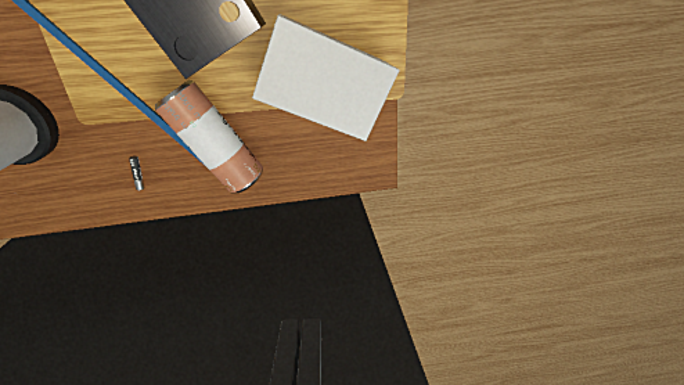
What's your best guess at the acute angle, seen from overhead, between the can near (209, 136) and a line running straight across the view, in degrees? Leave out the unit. 59
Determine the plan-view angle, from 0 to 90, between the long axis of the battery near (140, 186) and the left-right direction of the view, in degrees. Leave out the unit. 85
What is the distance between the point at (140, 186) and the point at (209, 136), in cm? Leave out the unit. 14.0
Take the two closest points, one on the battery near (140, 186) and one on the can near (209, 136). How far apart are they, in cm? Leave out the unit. 7.5
